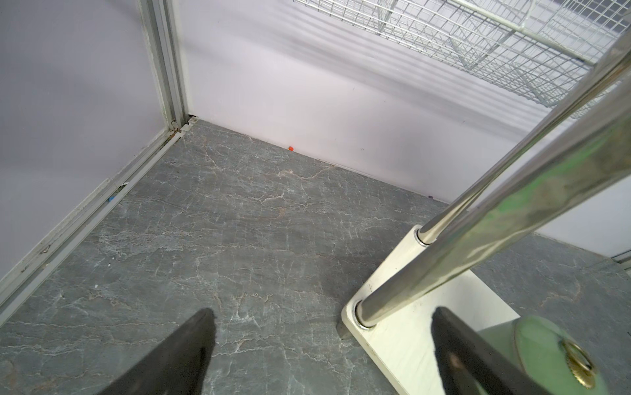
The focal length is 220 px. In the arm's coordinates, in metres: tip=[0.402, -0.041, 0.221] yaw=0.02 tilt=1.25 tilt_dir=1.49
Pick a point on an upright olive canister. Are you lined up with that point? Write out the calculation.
Upright olive canister: at (552, 345)
Where the gripper would land if lowered straight down: (262, 381)
Offset right in the picture ≈ 0.218 m
Offset up in the picture ≈ 0.013 m
Picture right, in the arm's axes = (cos(yaw), sin(yaw)) = (cos(0.02), sin(0.02)) = (1.000, 0.020)
Picture up, in the arm's axes = (-sin(yaw), cos(yaw)) = (-0.020, 1.000)
Move = offset right × picture right + offset up × picture up = 0.218 × (1.000, 0.020) + 0.013 × (-0.020, 1.000) = (0.218, 0.017) m
New position = tip + move = (0.402, -0.041) + (0.218, 0.017) = (0.620, -0.024) m
Length of the move = √(0.218² + 0.017²) = 0.219 m
Lined up (within 0.02 m)? 0.219 ≥ 0.02, so no
